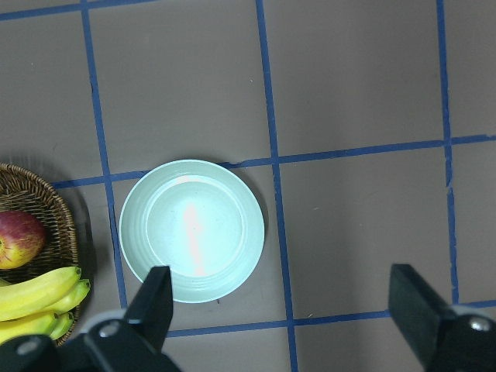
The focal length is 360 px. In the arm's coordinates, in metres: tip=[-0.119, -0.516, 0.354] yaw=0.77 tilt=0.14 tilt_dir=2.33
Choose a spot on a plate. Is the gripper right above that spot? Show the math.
Plate: at (191, 218)
Where the gripper would land: (268, 196)
Gap right in the picture ≈ -0.108 m
Gap up in the picture ≈ -0.029 m
Picture right, in the arm's axes = (cos(yaw), sin(yaw)) = (cos(0.77), sin(0.77)) = (0.718, 0.696)
Picture up, in the arm's axes = (-sin(yaw), cos(yaw)) = (-0.696, 0.718)
Move = gap right × picture right + gap up × picture up = -0.108 × (0.718, 0.696) + (-0.029) × (-0.696, 0.718) = (-0.057, -0.096) m
Goal = tip + move = (-0.119, -0.516) + (-0.057, -0.096) = (-0.176, -0.612) m
Distance to move = √((-0.057)² + (-0.096)²) = 0.112 m
Lined up (within 0.02 m)? 0.112 ≥ 0.02, so no
